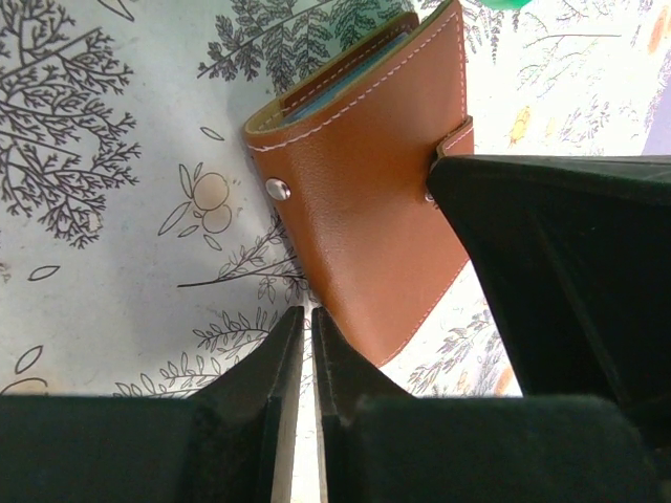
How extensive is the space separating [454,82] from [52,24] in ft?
0.35

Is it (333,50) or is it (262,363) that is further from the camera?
(333,50)

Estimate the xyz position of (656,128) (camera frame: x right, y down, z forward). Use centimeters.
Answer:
(35.6, -13.7, 51.5)

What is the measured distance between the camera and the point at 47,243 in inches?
3.38

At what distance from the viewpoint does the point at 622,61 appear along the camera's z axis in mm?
324

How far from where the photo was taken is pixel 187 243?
110mm

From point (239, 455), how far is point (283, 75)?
3.85 inches

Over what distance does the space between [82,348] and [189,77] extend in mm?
65

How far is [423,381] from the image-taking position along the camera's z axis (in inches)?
10.12

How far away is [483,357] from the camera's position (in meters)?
0.33

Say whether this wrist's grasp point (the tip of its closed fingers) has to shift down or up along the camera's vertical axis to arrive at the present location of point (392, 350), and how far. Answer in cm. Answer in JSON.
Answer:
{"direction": "down", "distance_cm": 1.9}

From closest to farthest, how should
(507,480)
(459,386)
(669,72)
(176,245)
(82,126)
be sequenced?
(507,480) < (82,126) < (176,245) < (459,386) < (669,72)

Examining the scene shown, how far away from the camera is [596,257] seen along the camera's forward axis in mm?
100

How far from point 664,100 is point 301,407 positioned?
0.58 m

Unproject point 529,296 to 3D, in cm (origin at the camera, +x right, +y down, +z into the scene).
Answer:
(5.0, 1.2, 11.9)

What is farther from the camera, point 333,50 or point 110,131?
point 333,50

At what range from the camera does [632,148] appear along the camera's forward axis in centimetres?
44.9

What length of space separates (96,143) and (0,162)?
1.7 cm

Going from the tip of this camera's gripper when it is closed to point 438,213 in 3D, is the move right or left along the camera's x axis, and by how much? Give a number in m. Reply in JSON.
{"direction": "right", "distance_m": 0.046}

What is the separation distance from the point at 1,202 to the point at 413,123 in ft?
0.34

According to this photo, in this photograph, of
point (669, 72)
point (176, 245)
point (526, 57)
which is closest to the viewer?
point (176, 245)

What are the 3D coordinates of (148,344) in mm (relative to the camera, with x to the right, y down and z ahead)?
(-47, 23, 111)

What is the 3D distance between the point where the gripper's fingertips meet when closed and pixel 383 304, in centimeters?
2.9

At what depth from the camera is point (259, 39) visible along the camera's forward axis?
4.17 inches

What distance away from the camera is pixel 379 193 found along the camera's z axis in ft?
0.44

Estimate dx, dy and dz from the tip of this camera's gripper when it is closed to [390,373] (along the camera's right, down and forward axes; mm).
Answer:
(36, 39, 71)

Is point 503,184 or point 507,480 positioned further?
point 503,184
